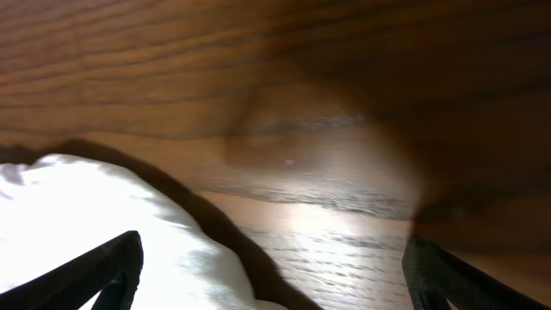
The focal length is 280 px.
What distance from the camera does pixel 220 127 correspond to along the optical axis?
0.390ft

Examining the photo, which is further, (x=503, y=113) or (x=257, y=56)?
(x=257, y=56)

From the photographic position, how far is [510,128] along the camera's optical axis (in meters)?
0.081

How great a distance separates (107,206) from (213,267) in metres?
0.068

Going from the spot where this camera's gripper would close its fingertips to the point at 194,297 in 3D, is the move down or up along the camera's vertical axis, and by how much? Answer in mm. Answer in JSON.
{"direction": "down", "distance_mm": 30}

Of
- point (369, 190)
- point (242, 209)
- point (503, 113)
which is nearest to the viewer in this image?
point (503, 113)

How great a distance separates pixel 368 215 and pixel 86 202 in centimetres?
14.5

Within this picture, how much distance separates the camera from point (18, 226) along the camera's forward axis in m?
0.193

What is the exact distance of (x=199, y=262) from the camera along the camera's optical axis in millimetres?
125

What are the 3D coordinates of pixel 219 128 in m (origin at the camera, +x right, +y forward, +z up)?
(-0.023, 0.119, 0.011)

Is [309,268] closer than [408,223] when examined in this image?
No

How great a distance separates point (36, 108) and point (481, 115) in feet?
0.719

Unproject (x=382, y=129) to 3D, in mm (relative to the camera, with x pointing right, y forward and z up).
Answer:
(37, 95, 8)

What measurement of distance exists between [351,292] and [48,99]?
7.41 inches

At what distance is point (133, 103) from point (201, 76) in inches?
1.65

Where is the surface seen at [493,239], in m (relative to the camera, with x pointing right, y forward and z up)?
(0.073, 0.091, -0.028)

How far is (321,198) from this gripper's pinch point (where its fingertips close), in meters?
0.030

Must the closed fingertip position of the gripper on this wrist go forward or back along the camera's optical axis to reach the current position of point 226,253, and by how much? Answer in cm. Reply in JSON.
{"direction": "forward", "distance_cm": 3.1}

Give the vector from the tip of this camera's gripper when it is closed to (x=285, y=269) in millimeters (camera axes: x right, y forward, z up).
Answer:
(6, 32, -18)

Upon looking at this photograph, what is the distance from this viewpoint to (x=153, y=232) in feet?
0.443

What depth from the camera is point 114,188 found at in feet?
0.460

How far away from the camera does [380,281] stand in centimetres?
11.0

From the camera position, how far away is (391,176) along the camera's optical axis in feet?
0.321

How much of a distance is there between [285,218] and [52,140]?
15.1 cm

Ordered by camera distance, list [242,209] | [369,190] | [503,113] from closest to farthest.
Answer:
[503,113]
[369,190]
[242,209]

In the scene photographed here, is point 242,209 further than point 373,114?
Yes

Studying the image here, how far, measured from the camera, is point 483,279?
0.065m
